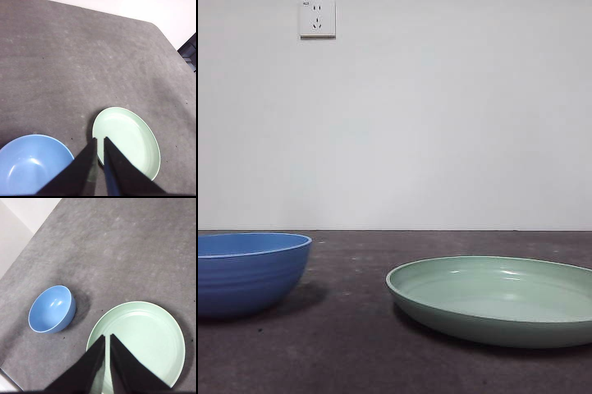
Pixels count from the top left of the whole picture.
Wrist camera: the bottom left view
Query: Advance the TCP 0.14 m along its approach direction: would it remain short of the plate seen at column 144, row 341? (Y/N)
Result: Y
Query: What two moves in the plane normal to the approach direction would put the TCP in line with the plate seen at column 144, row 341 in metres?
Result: Move 0.077 m to the right and 0.152 m down.
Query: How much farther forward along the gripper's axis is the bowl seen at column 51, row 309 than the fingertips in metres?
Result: 0.380 m or so.
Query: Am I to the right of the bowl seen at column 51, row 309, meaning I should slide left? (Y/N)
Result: Y
